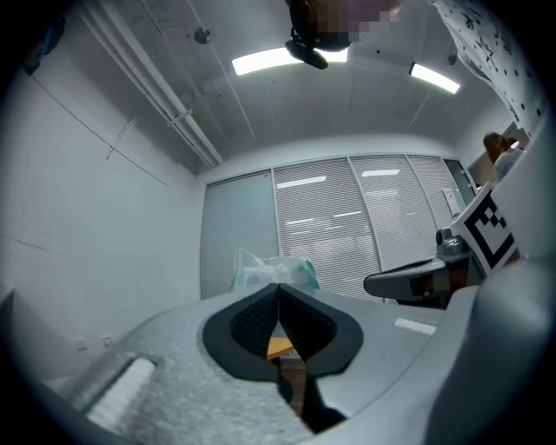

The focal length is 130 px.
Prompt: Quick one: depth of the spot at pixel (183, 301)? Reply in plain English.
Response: The estimated depth of the spot at pixel (183, 301) from the camera is 1.30 m.

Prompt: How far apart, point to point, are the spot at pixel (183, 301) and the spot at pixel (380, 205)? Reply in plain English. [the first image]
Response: The distance separating the spot at pixel (183, 301) and the spot at pixel (380, 205) is roughly 2.83 m.

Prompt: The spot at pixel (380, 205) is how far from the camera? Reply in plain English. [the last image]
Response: The spot at pixel (380, 205) sits 1.43 m from the camera.

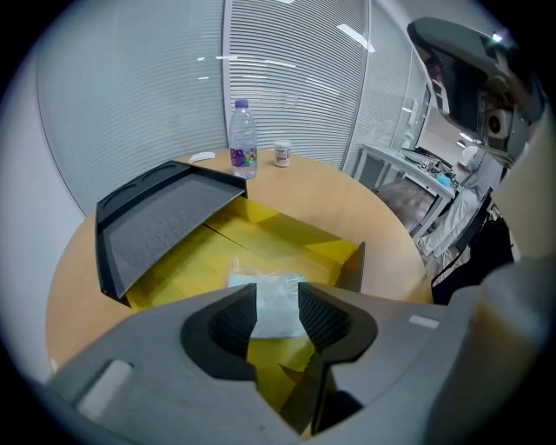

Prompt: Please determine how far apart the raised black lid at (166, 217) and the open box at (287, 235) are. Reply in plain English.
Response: The Euclidean distance from the raised black lid at (166, 217) to the open box at (287, 235) measures 0.18 m.

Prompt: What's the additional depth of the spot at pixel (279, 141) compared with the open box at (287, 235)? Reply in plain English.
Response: The range offset of the spot at pixel (279, 141) beyond the open box at (287, 235) is 0.20 m.

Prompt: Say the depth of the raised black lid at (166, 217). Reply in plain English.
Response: The range from the camera to the raised black lid at (166, 217) is 0.15 m.

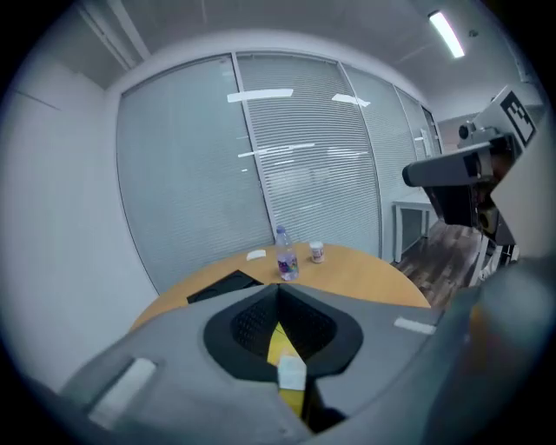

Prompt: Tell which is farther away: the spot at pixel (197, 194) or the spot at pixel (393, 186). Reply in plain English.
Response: For the spot at pixel (197, 194) versus the spot at pixel (393, 186), the deeper object is the spot at pixel (393, 186).

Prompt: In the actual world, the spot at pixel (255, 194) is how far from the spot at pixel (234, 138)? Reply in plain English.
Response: The actual distance between the spot at pixel (255, 194) and the spot at pixel (234, 138) is close to 0.42 m.

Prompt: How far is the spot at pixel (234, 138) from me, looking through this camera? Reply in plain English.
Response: The range from the camera to the spot at pixel (234, 138) is 0.80 m.

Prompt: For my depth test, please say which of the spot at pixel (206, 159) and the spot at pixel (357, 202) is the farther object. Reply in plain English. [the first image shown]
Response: Given the spot at pixel (206, 159) and the spot at pixel (357, 202), the farther one from the lens is the spot at pixel (206, 159).

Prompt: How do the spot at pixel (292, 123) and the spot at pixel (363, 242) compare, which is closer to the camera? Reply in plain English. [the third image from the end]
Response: Between the spot at pixel (292, 123) and the spot at pixel (363, 242), the lens is nearest to the spot at pixel (363, 242).

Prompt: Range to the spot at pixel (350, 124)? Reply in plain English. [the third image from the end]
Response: The camera is separated from the spot at pixel (350, 124) by 1.94 m.

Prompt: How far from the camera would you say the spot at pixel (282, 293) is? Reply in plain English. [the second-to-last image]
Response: The spot at pixel (282, 293) appears at a camera distance of 0.14 m.

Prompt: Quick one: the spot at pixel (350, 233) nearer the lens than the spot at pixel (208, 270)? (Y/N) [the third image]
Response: N

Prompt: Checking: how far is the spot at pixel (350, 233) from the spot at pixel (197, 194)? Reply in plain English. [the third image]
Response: From the spot at pixel (350, 233) to the spot at pixel (197, 194) it is 1.28 m.

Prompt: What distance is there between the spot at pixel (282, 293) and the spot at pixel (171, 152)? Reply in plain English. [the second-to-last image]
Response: Going straight from the spot at pixel (282, 293) to the spot at pixel (171, 152) covers 0.83 m.

